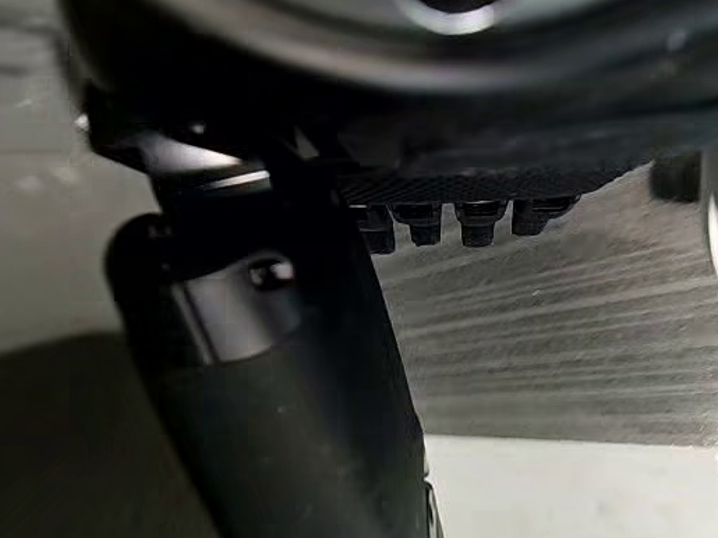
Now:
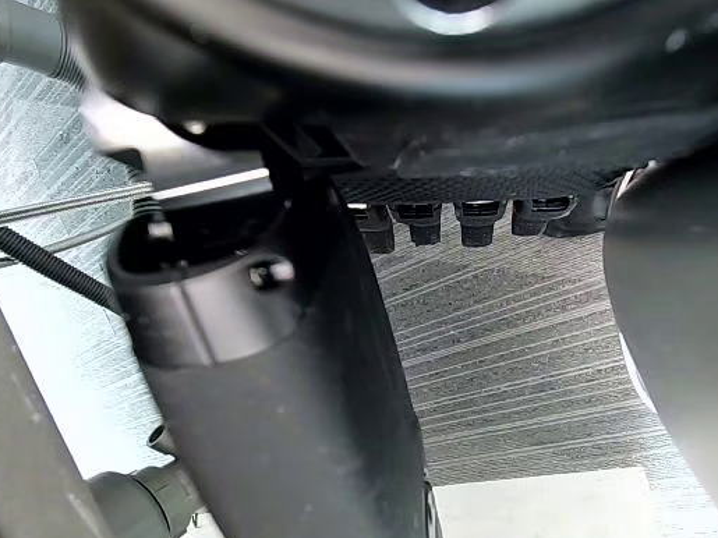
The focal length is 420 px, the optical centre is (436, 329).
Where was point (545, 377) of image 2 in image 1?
[628, 348]
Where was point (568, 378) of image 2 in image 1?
[652, 352]
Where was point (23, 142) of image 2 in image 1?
hidden
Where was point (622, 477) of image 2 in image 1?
[696, 457]
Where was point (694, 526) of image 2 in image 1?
out of view
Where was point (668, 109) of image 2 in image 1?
on the gripper
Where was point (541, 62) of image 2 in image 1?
on the gripper
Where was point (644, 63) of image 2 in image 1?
on the gripper
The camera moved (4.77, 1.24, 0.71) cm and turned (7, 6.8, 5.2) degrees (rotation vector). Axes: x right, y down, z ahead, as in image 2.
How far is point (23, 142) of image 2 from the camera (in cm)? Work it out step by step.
In image 1: hidden, so can't triangulate
Depth by eye ≈ 89.6 cm
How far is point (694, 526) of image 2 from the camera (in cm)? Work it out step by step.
In image 1: out of view, so can't triangulate
Depth by eye ≈ 63.9 cm
